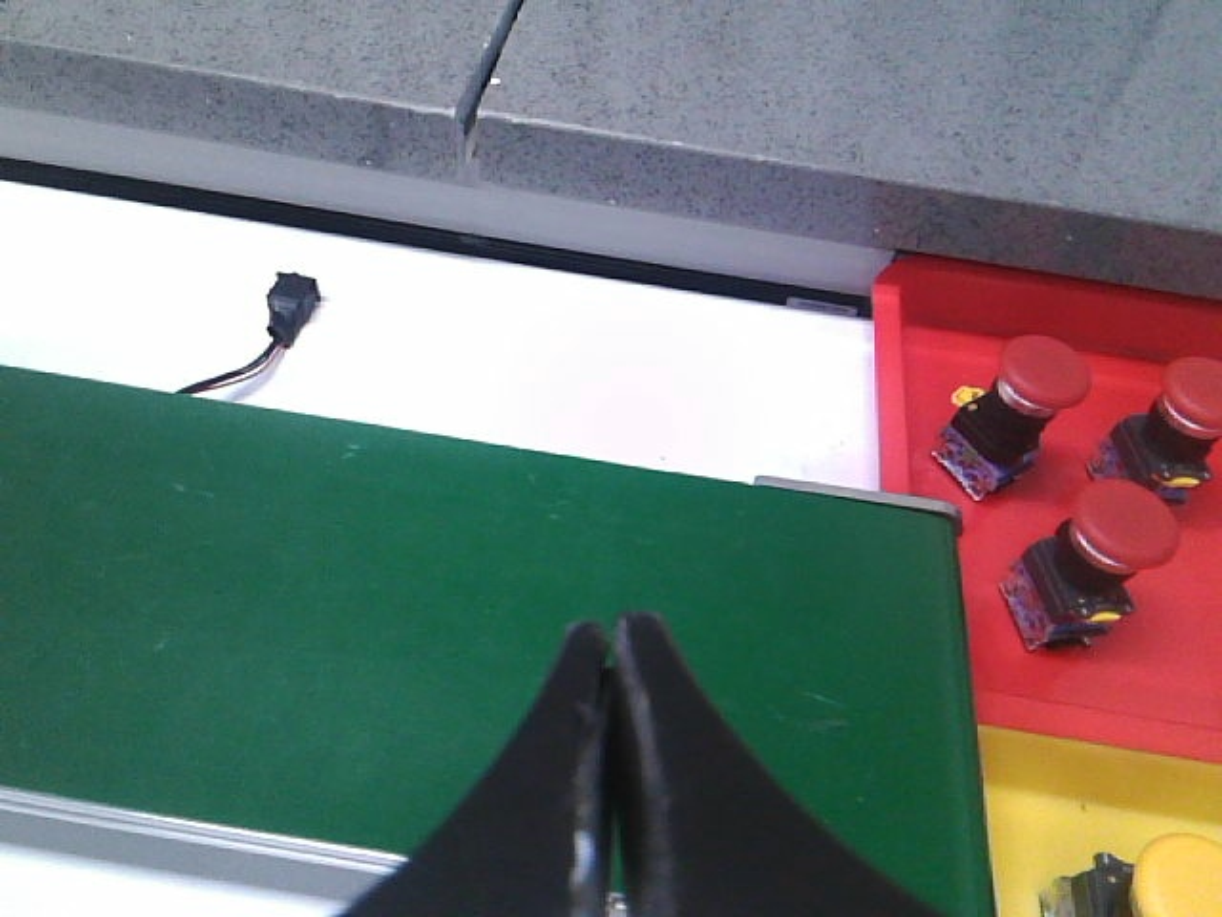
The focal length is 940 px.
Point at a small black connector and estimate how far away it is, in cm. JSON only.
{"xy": [294, 297], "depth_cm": 47.6}
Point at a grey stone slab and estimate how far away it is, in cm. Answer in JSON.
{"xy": [1028, 134], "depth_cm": 46.7}
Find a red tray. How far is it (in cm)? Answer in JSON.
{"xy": [1142, 688], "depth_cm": 38.8}
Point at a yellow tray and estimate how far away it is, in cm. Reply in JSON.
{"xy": [1066, 801], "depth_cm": 35.7}
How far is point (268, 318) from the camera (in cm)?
48.2
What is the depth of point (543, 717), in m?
0.088
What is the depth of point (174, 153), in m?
0.507
